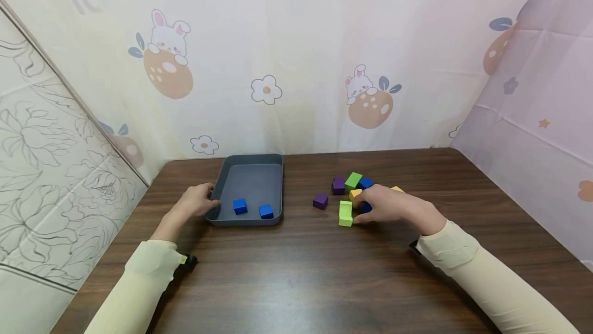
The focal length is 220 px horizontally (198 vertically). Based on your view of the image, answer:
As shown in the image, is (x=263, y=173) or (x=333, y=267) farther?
(x=263, y=173)

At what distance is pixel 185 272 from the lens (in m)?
0.445

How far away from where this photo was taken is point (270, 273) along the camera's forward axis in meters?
0.435

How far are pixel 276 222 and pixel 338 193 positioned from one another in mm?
187

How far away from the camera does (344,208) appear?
1.758 feet

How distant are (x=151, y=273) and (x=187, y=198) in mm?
163

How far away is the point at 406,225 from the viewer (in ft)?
1.683

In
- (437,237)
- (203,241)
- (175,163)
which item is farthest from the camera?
(175,163)

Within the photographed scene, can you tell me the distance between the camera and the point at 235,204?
543 millimetres

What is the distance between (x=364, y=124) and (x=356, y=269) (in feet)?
1.483

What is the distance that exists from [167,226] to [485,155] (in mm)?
840

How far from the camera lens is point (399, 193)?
41.9cm

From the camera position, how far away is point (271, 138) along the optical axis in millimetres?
701

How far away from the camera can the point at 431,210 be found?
15.24 inches

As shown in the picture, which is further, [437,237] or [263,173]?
[263,173]

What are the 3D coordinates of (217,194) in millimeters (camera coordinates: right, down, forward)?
(-202, 84, 616)

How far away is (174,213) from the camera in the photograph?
0.440 meters

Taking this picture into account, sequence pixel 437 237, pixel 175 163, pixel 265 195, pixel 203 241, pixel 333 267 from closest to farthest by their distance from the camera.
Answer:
pixel 437 237 < pixel 333 267 < pixel 203 241 < pixel 265 195 < pixel 175 163

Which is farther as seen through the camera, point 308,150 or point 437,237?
point 308,150

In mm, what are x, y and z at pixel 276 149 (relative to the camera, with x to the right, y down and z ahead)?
(-41, -68, 737)

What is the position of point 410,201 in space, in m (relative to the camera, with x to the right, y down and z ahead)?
(0.227, 0.070, 0.402)

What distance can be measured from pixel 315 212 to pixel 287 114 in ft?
1.066

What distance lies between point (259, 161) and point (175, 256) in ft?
1.293
